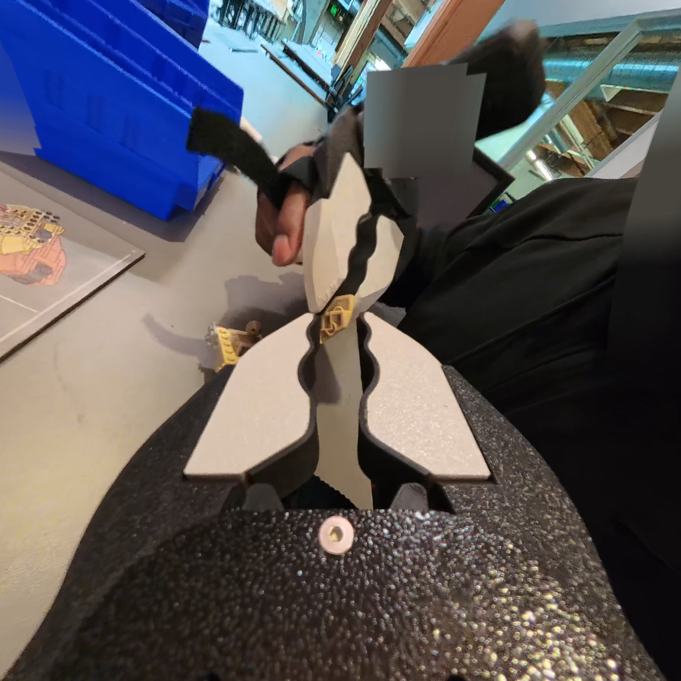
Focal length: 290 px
The z-distance from the camera to the grey table at pixel (92, 405) is 160 mm.
From the viewpoint of this photo, the spot at pixel (560, 15) is 2649 mm away.
The estimated distance from the part-built yellow model at pixel (230, 344) to the instruction sheet at pixel (55, 265) is 129 mm.
The vector from the grey table at pixel (92, 405) to the spot at pixel (205, 532) has a length of 160 mm.
The vector from the spot at pixel (12, 477) to the spot at pixel (560, 15) has a length of 4537 mm.
